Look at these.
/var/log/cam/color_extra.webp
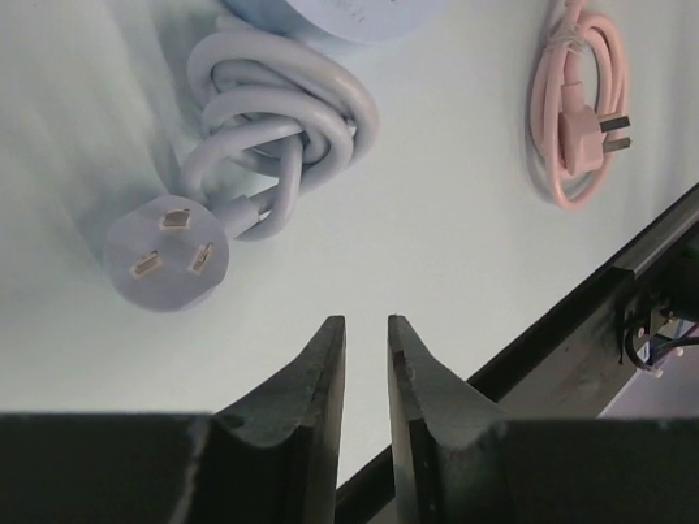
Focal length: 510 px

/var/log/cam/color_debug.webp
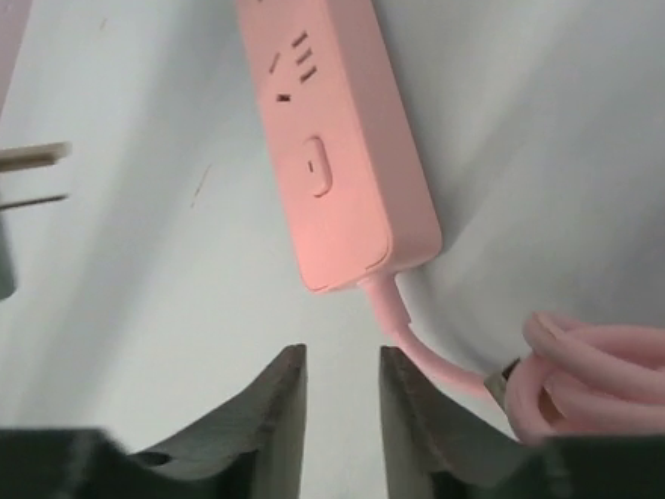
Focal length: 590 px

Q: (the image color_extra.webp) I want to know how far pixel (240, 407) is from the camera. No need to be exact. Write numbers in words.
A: eight centimetres
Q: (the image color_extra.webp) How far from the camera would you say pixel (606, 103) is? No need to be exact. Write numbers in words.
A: thirty-two centimetres
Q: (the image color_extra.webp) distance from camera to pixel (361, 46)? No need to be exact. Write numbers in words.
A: twenty centimetres
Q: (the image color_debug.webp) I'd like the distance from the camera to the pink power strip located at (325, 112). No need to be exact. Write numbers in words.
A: nineteen centimetres
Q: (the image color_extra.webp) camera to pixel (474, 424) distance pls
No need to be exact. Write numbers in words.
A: seven centimetres
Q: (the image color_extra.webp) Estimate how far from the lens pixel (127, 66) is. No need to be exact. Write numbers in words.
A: sixteen centimetres
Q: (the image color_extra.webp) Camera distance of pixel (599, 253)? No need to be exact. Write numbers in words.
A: thirty-eight centimetres
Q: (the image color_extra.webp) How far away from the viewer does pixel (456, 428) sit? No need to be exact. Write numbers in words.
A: seven centimetres
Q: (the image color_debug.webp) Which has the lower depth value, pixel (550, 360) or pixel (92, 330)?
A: pixel (550, 360)
